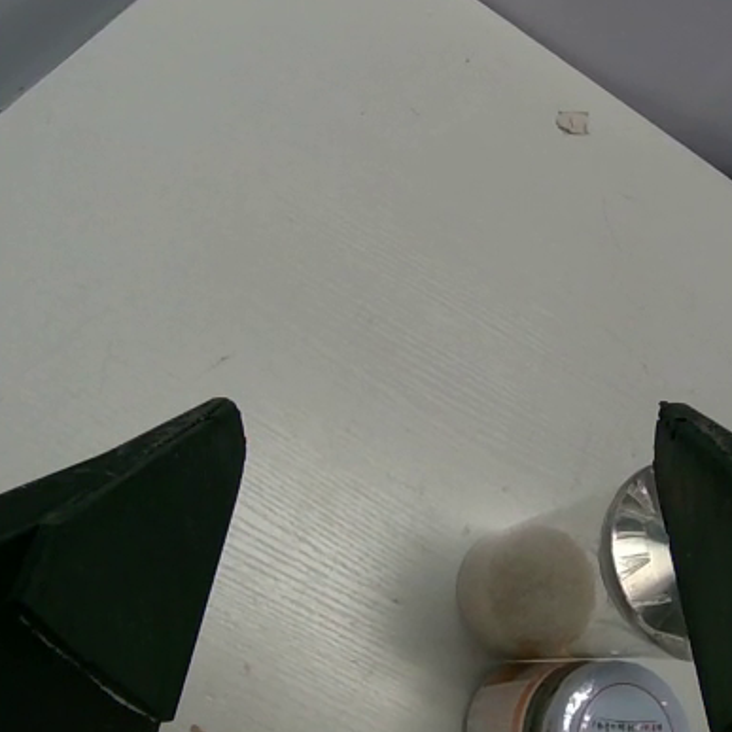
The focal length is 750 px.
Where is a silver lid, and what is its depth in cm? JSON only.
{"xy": [634, 553], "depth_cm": 24.9}
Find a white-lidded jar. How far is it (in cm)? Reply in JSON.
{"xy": [543, 719], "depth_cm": 28.4}
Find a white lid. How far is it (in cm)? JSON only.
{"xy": [613, 719], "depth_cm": 28.3}
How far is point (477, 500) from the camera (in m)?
0.400
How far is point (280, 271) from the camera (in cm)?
40.9
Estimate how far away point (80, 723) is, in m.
0.089
